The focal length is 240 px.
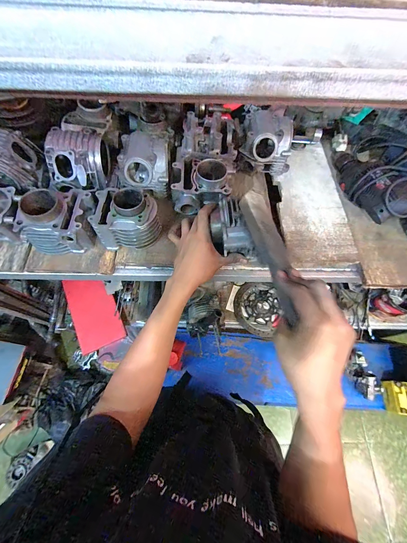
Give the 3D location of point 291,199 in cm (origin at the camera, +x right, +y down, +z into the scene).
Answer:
(21.0, -17.1, 57.2)

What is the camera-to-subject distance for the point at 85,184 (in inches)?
19.53

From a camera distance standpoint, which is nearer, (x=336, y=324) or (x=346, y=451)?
(x=336, y=324)

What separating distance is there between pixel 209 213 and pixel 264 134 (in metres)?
0.243

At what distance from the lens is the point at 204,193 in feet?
1.638

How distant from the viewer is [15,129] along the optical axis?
1.582 feet

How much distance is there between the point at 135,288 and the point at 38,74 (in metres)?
0.912

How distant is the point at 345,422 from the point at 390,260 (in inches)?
46.85

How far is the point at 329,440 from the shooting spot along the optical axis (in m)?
0.284

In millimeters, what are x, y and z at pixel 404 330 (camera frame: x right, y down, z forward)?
(906, 266, 1078)

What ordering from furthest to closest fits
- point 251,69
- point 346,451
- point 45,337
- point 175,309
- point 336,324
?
point 346,451, point 45,337, point 175,309, point 336,324, point 251,69

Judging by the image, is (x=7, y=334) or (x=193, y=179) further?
(x=7, y=334)

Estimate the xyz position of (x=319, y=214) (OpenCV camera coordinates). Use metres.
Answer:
(0.268, -0.132, 0.550)

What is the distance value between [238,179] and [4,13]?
1.667ft

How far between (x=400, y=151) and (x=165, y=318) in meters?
0.628

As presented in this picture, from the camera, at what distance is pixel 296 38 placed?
0.452 ft

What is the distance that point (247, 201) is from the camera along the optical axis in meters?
0.368

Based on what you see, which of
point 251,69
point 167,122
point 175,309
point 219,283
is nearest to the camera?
point 251,69

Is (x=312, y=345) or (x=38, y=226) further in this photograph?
(x=38, y=226)

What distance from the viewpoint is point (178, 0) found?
0.134 m

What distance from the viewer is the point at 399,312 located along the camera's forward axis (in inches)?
35.97

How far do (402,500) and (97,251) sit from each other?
1.779 m

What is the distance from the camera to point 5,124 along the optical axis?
470 mm
